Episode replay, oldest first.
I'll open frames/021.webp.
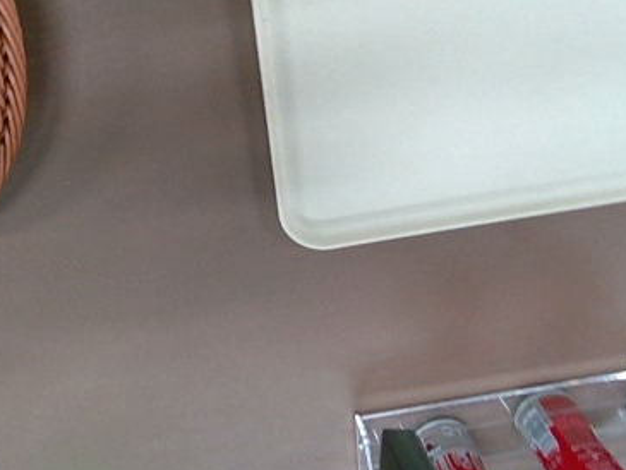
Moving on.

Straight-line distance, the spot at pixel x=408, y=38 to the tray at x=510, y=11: 6 centimeters.
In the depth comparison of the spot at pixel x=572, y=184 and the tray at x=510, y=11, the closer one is the tray at x=510, y=11.
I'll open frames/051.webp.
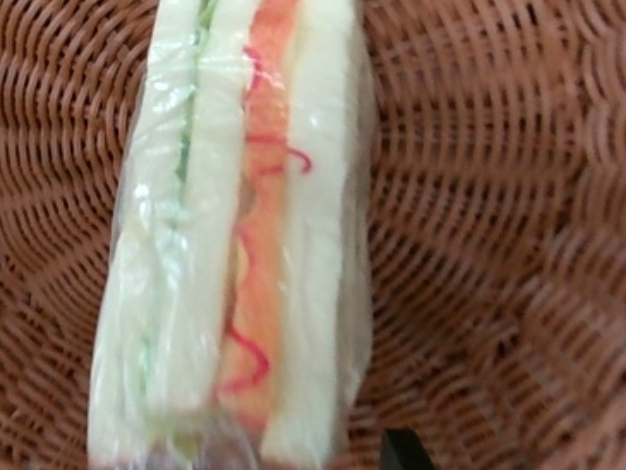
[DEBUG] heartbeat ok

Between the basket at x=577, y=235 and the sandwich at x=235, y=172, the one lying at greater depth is the basket.
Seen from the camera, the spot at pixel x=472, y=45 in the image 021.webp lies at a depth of 42 centimeters.
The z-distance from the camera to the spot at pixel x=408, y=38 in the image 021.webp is 41 centimeters.
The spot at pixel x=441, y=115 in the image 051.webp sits 21 centimeters from the camera.
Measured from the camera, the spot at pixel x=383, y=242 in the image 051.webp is 22 centimeters away.
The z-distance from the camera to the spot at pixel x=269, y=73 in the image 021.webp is 41 centimeters.
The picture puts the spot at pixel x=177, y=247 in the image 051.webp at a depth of 13 centimeters.
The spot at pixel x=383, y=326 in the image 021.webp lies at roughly 53 centimeters from the camera.
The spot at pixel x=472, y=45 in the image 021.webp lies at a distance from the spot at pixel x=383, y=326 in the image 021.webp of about 22 centimeters.
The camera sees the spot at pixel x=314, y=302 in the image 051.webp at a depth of 13 centimeters.
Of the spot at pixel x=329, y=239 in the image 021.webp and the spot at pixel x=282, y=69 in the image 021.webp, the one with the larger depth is the spot at pixel x=329, y=239 in the image 021.webp.
